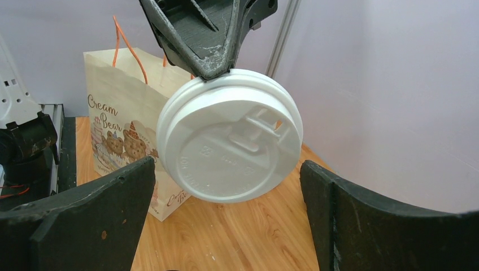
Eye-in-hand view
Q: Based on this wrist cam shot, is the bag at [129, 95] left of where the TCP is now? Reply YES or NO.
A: YES
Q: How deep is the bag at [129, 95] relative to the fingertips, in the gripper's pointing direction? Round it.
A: 8 in
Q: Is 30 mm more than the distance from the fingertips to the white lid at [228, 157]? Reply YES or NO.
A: YES
